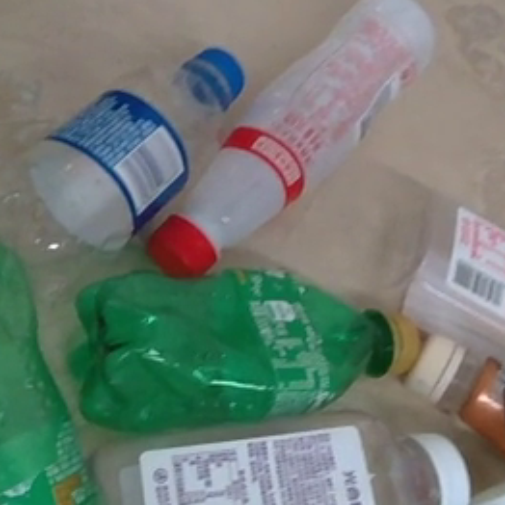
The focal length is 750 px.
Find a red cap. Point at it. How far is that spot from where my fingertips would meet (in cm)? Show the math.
Where the fingertips would meet: at (266, 450), depth ≈ 9.4 cm
Red cap: at (184, 253), depth ≈ 33.3 cm
Forward = object depth - fingertip depth = 33.3 - 9.4 = 23.9 cm
Right of the fingertips ≈ -3.4 cm
Down from the fingertips ≈ 0.0 cm
Straight-line distance = sqrt(forward^2 + right^2 + down^2) = sqrt(23.9^2 + (-3.4)^2 + 0.0^2) = 24.1 cm
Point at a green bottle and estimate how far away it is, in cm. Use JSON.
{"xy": [232, 345], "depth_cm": 30.4}
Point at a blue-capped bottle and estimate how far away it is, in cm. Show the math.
Position in the image: (110, 166)
Edges: (83, 111), (161, 206)
Size in the image = sqrt((161 - 83)^2 + (206 - 111)^2) = 123 px
Real size ≈ 5.2 cm
Depth = focal length * real size / size in the image = 750 * 5.2 / 123 = 31.7 cm
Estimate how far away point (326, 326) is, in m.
0.335
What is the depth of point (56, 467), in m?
0.248
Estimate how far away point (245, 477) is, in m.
0.285
